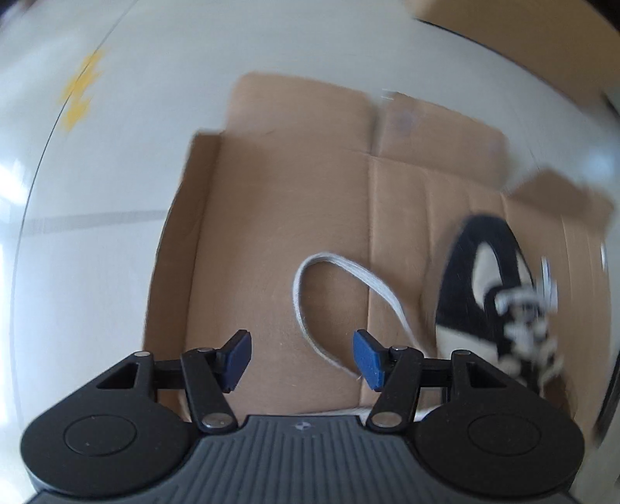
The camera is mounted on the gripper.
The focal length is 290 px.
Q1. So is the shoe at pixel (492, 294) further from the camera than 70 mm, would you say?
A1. yes

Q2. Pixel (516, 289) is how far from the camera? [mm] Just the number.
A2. 161

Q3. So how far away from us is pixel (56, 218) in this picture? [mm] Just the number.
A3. 187

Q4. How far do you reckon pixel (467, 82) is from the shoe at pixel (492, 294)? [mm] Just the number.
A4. 317

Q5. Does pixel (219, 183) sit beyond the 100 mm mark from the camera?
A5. yes

